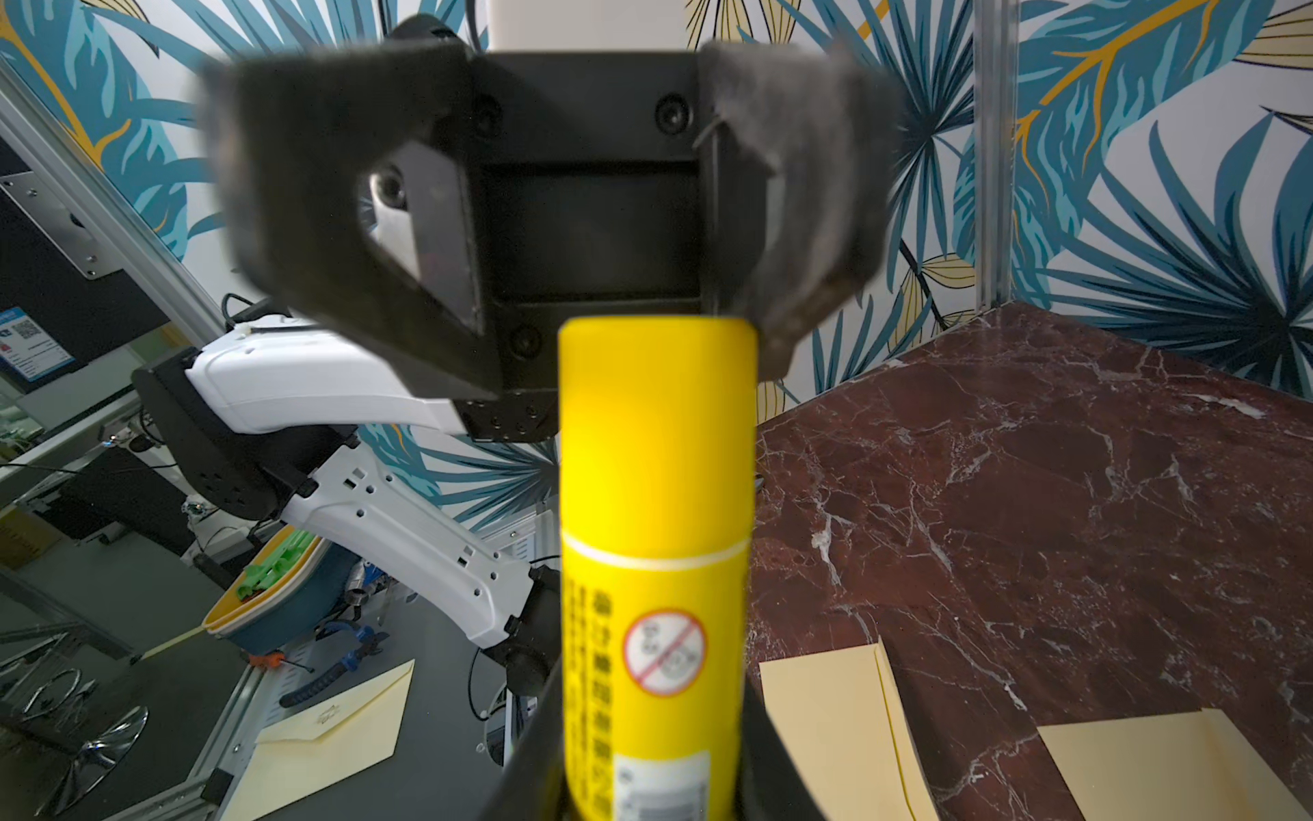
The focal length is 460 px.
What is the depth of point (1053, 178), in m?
0.60
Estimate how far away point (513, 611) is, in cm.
39.1
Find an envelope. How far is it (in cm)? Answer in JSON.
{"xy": [339, 737], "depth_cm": 56.1}
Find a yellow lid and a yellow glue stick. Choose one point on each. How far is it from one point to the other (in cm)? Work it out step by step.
Yellow lid: at (658, 434), depth ≈ 5.1 cm
Yellow glue stick: at (640, 620), depth ≈ 5.4 cm
Difference in the image plane ≈ 2.1 cm
Depth difference = 5.4 − 5.1 = 0.3 cm
Straight-line distance = √(difference in the image plane² + depth difference²) = √(2.1² + 0.3²) = 2.1 cm
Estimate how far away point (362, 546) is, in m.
0.35
